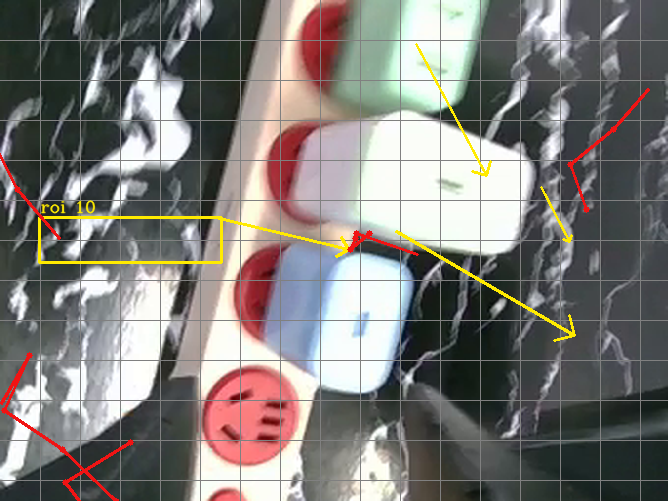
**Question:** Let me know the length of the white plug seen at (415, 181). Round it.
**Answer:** 3 inches

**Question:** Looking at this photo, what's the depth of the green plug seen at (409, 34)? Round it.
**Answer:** 9 inches

